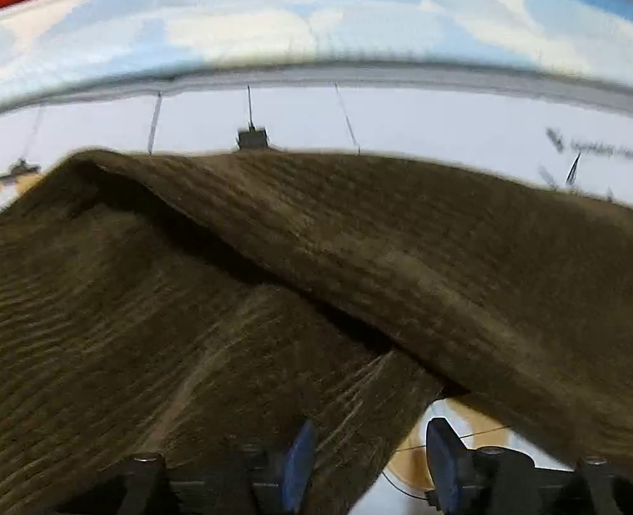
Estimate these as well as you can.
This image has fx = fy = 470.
Depth order question: does the spot at pixel 577,430 come after the spot at pixel 65,29 going away from the camera? nope
Which object, the spot at pixel 498,60 or the spot at pixel 175,149, has more distance to the camera? Reply in plain English. Comparing how far the spot at pixel 498,60 and the spot at pixel 175,149 are from the camera, the farther is the spot at pixel 498,60.
Checking: how far is the spot at pixel 153,255 from my camera right now? Reply in plain English. The distance between the lens and the spot at pixel 153,255 is 207 mm.
Please tell me the depth of the spot at pixel 25,16 as seen from the camera. Reply in plain English. The spot at pixel 25,16 has a depth from the camera of 452 mm.
how far apart the spot at pixel 498,60 and the spot at pixel 25,16
Reply in plain English. The vector from the spot at pixel 498,60 to the spot at pixel 25,16 has a length of 556 mm.
